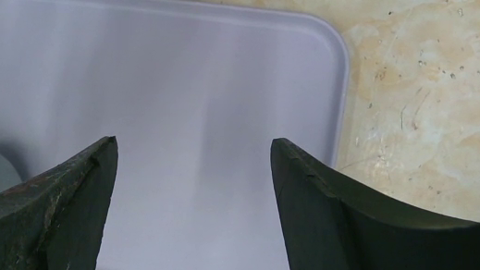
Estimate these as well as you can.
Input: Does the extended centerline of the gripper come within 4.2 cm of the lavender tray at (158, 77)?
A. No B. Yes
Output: A
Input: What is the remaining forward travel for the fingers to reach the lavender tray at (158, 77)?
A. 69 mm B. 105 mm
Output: B
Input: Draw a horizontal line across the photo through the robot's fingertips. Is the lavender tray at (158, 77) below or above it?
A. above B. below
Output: A
